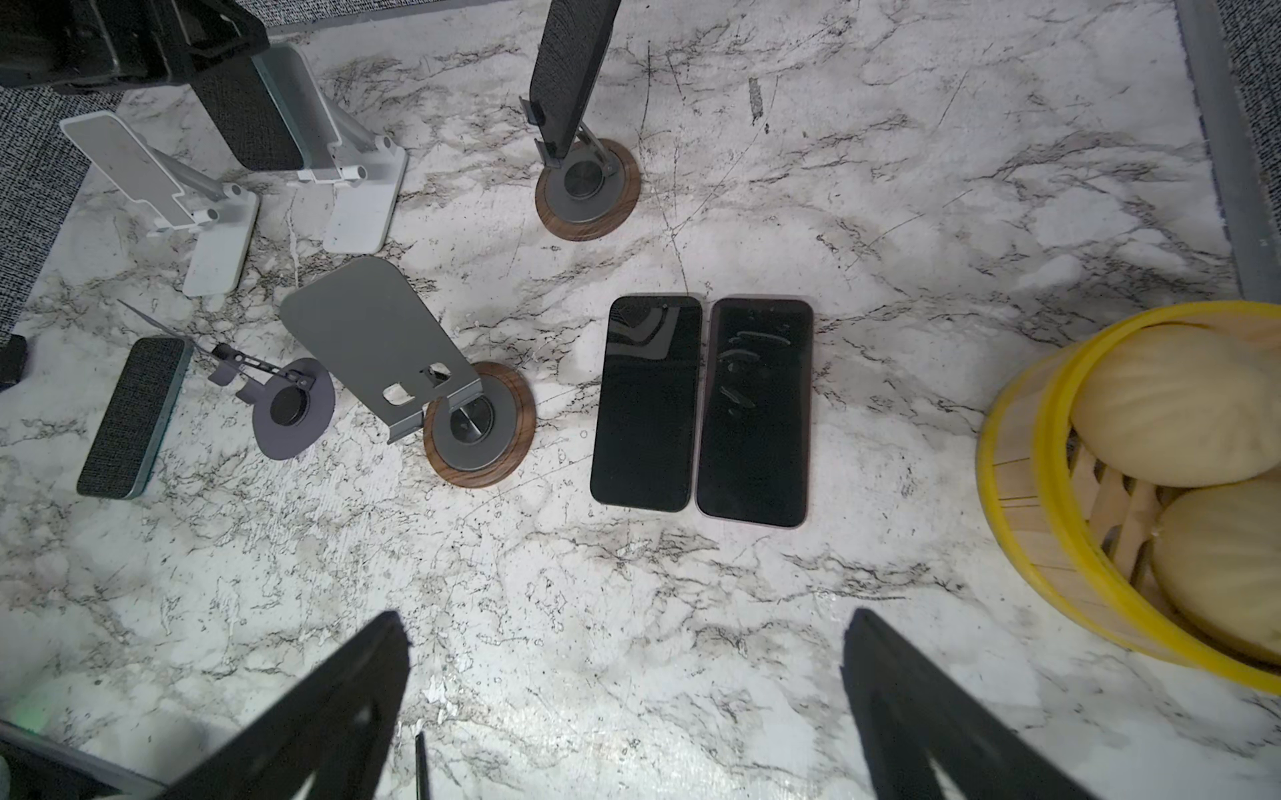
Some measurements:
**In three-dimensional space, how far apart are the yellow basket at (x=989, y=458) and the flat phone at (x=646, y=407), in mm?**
211 mm

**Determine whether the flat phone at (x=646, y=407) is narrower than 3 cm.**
nope

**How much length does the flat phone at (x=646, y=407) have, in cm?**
14.9 cm

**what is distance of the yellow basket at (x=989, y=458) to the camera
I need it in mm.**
265 mm

